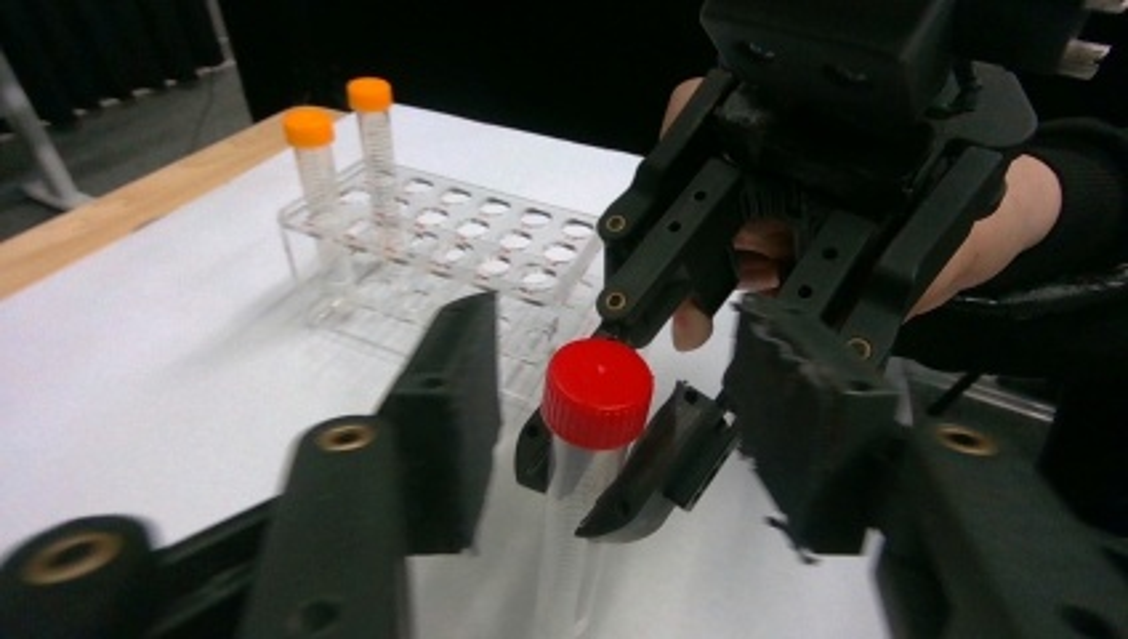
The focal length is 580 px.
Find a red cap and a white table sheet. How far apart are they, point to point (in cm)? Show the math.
Red cap: at (599, 379), depth ≈ 10.8 cm
White table sheet: at (171, 376), depth ≈ 29.4 cm
Difference across the image ≈ 20.9 cm
Depth difference = 29.4 - 10.8 = 18.6 cm
Straight-line distance = √(difference across the image² + depth difference²) = √(20.9² + 18.6²) = 28.0 cm
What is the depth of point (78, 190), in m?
1.51
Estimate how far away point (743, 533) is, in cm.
25.0
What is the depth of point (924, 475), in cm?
6.3
